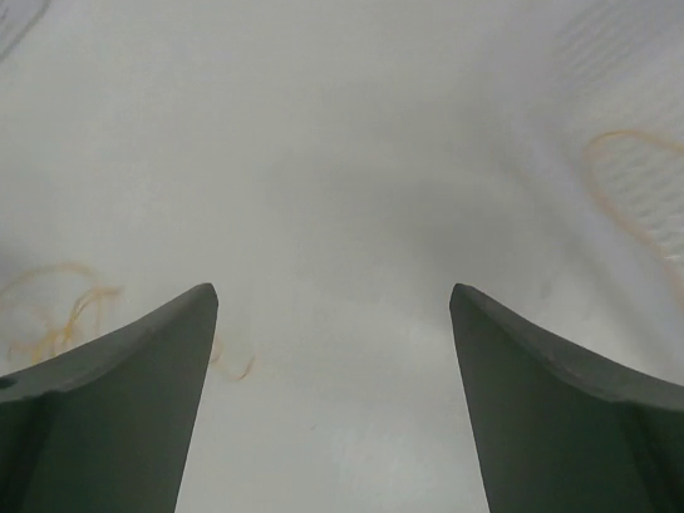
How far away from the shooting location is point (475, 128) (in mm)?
352

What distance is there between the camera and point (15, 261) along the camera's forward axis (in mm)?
483

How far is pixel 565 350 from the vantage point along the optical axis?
96mm

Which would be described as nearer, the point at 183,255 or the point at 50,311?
the point at 183,255

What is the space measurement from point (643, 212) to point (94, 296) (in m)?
0.45

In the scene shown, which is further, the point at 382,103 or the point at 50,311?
the point at 50,311

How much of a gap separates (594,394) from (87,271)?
472mm

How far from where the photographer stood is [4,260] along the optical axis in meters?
0.49

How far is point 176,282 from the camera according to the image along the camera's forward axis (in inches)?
16.69

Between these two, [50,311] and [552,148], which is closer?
[552,148]

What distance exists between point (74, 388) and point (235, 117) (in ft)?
1.21

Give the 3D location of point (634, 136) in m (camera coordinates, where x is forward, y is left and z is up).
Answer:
(0.318, -0.190, 0.078)

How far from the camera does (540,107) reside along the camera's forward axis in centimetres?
33.7

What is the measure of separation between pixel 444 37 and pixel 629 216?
181 millimetres

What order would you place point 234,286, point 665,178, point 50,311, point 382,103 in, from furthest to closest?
1. point 50,311
2. point 234,286
3. point 382,103
4. point 665,178

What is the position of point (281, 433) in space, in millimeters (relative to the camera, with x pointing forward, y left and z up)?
(389, 48, -140)

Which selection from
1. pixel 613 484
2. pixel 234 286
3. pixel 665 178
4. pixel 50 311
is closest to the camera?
pixel 613 484

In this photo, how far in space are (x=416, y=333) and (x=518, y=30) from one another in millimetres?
228

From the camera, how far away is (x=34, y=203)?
0.48 m

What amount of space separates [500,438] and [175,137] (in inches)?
15.68

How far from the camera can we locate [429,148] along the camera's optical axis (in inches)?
14.26

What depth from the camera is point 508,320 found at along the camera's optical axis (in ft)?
0.37

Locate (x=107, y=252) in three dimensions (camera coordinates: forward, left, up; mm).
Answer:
(448, 218, 4)
